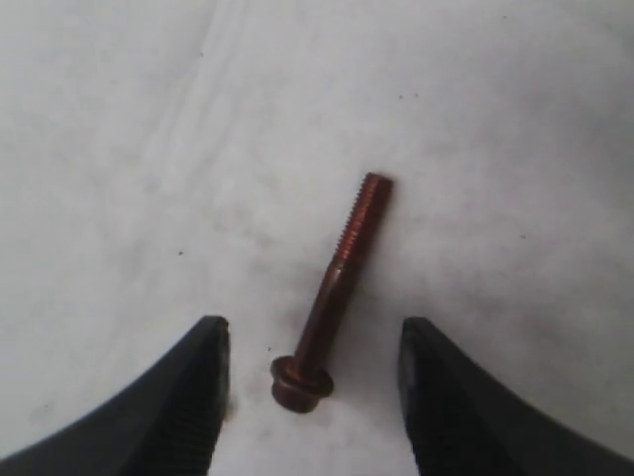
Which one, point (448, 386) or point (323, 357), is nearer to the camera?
point (448, 386)

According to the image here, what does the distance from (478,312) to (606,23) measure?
0.09 metres

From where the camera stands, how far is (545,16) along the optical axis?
0.429ft

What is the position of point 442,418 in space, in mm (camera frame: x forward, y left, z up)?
(89, -23, -37)

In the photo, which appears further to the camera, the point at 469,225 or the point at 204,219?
the point at 204,219

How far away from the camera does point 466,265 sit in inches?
5.64

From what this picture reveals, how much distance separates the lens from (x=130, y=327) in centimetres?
17.7

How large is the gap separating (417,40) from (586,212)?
0.220 ft

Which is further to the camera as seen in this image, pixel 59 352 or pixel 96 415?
pixel 59 352

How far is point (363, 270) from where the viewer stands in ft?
0.50

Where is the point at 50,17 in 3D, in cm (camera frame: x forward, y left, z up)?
(17.1, 9.4, 7.0)

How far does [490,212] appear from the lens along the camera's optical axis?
0.14 m

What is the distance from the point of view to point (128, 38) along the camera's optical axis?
16.4 centimetres

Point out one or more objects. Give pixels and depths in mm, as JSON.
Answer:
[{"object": "copper bolt", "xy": [342, 268], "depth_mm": 143}]

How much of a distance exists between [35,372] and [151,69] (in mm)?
126

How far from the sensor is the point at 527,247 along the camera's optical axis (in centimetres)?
13.8

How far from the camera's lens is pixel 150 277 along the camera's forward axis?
172 millimetres

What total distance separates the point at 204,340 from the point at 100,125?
0.11 meters
